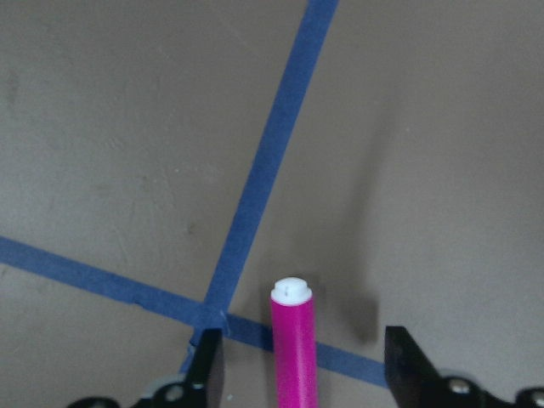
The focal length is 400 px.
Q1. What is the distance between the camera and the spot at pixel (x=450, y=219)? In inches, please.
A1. 5.9 in

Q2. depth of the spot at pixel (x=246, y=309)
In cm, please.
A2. 15.4 cm

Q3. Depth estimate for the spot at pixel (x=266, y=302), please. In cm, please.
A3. 15.4 cm

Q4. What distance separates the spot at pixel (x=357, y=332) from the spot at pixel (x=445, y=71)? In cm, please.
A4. 10.4 cm

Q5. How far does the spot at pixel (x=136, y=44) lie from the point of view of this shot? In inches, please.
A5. 5.5 in

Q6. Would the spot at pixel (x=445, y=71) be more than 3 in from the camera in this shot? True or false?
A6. True

